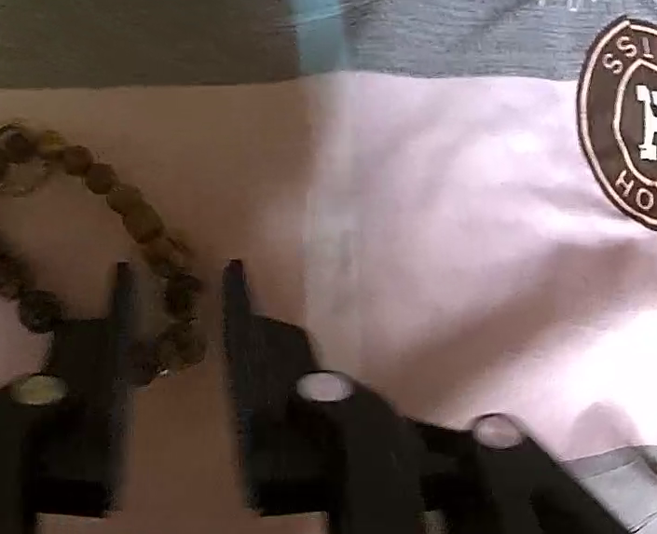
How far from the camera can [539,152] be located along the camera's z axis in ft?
0.572

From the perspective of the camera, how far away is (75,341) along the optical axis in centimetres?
8.7

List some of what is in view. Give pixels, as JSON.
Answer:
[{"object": "brown bead bracelet", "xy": [88, 236]}]

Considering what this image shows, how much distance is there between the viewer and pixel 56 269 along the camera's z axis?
13.6 centimetres

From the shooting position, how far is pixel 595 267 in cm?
17.3

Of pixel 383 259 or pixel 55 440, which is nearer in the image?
pixel 55 440

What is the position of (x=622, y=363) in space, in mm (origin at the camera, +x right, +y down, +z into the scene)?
(98, 36, 171)

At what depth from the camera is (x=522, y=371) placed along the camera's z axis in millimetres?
162

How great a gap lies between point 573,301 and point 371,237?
0.230 feet

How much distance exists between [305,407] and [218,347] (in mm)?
69

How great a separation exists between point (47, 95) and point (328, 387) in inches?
4.59

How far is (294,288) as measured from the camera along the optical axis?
151 millimetres

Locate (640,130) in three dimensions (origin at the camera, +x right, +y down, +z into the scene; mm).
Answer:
(118, -41, 186)

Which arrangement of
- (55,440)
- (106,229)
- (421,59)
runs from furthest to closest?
(421,59) → (106,229) → (55,440)

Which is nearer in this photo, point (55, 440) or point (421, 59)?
point (55, 440)

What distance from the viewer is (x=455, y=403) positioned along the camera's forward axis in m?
0.157

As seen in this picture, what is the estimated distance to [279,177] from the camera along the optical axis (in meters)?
0.153

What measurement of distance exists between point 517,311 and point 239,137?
0.314 feet
